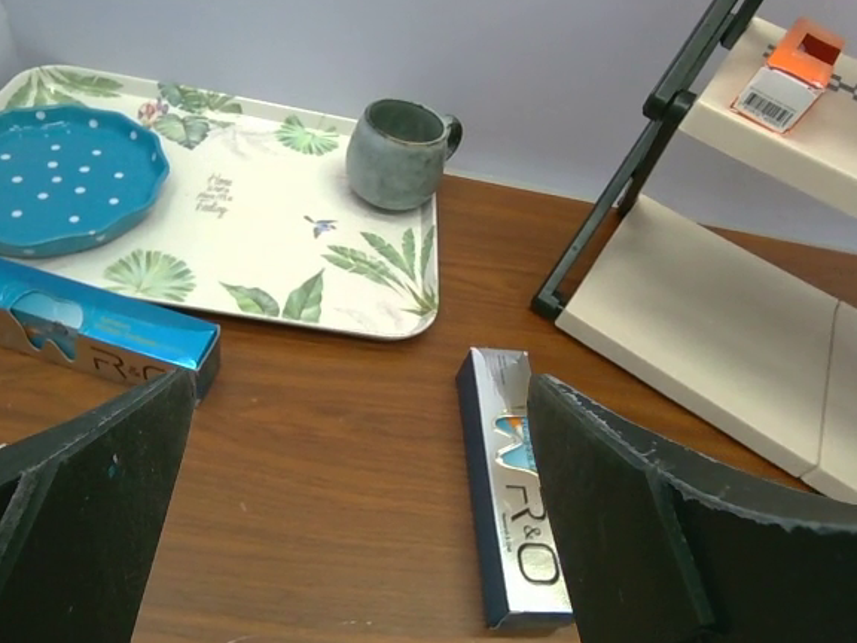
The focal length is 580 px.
Looking at the image, how far left or right of the fingertips is the orange box located at (x=792, y=81) in meters?

right 0.246

How far should the end effector advance along its axis to be level with the orange box located at (x=792, y=81) in meters? Digits only.

0.235

